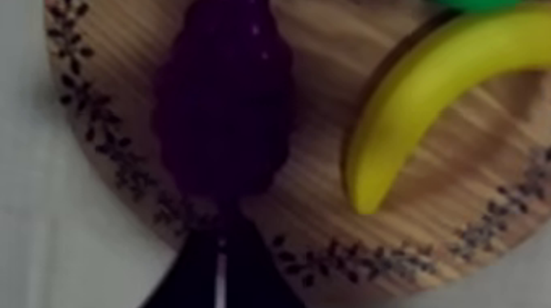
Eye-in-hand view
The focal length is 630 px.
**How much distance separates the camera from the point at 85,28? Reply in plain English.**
Close to 0.312 m.

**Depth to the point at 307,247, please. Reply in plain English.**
0.323 m.

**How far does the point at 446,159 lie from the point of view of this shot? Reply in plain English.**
I'd estimate 0.311 m.

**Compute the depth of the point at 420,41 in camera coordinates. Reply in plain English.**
Roughly 0.303 m from the viewpoint.

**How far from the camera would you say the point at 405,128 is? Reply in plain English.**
Close to 0.279 m.

